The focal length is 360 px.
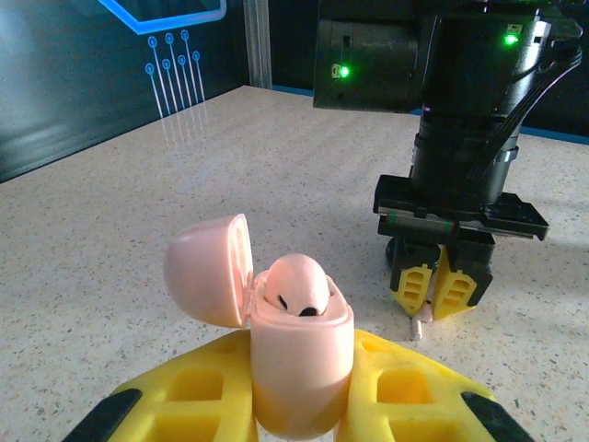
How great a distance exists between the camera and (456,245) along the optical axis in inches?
8.68

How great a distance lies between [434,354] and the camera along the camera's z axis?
0.25m

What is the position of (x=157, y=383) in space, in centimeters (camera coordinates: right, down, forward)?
(-2.4, 2.9, 6.3)

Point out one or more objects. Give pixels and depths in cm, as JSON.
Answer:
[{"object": "pink charging case", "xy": [301, 354], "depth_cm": 6.1}]

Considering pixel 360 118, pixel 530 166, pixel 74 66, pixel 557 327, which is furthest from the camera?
pixel 360 118

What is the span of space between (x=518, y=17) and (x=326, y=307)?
181mm

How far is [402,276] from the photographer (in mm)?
249

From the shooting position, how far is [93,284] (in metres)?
0.32

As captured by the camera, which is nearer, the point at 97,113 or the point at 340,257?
the point at 340,257

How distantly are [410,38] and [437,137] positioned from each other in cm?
5.8

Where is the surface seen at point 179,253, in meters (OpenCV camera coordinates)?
(-0.021, 0.006, 0.066)

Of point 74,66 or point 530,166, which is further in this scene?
point 74,66

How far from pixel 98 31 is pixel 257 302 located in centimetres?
60.9

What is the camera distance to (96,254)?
0.35 m

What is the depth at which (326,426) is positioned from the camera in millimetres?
66

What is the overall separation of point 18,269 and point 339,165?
377 mm

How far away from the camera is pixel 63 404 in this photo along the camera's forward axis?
0.23 metres

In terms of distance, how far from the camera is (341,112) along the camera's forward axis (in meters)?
0.66
